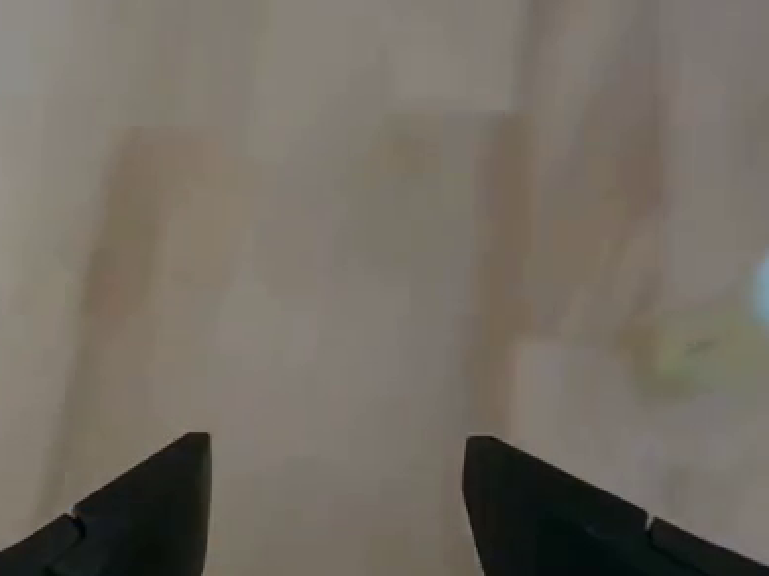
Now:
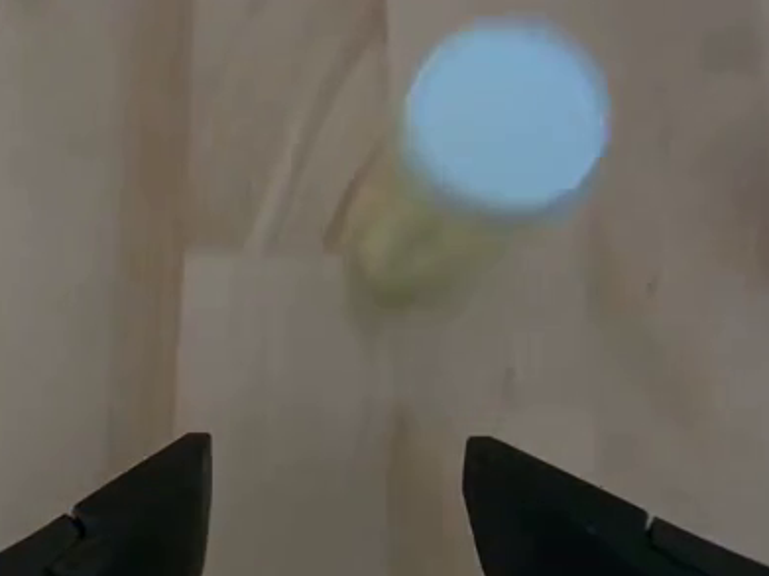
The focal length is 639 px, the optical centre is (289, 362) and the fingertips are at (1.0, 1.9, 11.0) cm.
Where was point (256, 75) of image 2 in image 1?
[571, 223]
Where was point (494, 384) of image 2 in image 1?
[745, 461]
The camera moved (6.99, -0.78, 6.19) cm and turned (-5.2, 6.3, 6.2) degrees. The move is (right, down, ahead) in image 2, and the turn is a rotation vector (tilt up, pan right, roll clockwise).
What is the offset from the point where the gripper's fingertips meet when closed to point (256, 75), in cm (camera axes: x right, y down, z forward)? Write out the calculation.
Same point in image 1: (571, 223)
Lens distortion: small
Corrected for the turn = (571, 223) rotated by (5.2, -6.3, -6.2) degrees = (478, 142)
Disparity in x = 478 − 256 = 222 px
Pixels from centre = 478 − 289 = 189 px
Depth = (focal length × move right − pixels from centre × move ahead) ÷ disparity = (639 × 6.99 − 189 × 6.19) ÷ 222 = (4466.61 − 1169.91) ÷ 222 = 3296.7 ÷ 222 = 14.8 cm
Right of the camera = (x − centre x) × depth ÷ focal length = (256 − 289) × 14.8 ÷ 639 = -0.8 cm
Down from the camera = (y − centre y) × depth ÷ focal length = (75 − 362) × 14.8 ÷ 639 = -6.6 cm
From the fingertips = (right, down, depth) − fingertips = (-0.8, -6.6, 14.8) − (1.0, 1.9, 11.0) = (-1.8, -8.5, 3.8) cm
Between the fingers? no
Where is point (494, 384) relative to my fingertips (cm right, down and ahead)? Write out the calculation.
Same point in image 1: (745, 461)
Lens distortion: small
Corrected for the turn = (745, 461) rotated by (5.2, -6.3, -6.2) degrees = (648, 355)
Disparity in x = 648 − 494 = 154 px
Pixels from centre = 648 − 289 = 359 px
Depth = (focal length × move right − pixels from centre × move ahead) ÷ disparity = (639 × 6.99 − 359 × 6.19) ÷ 154 = (4466.61 − 2222.21) ÷ 154 = 2244.4 ÷ 154 = 14.6 cm
Right of the camera = (x − centre x) × depth ÷ focal length = (494 − 289) × 14.6 ÷ 639 = 4.7 cm
Down from the camera = (y − centre y) × depth ÷ focal length = (384 − 362) × 14.6 ÷ 639 = 0.5 cm
From the fingertips = (right, down, depth) − fingertips = (4.7, 0.5, 14.6) − (1.0, 1.9, 11.0) = (3.7, -1.4, 3.6) cm
Between the fingers? no
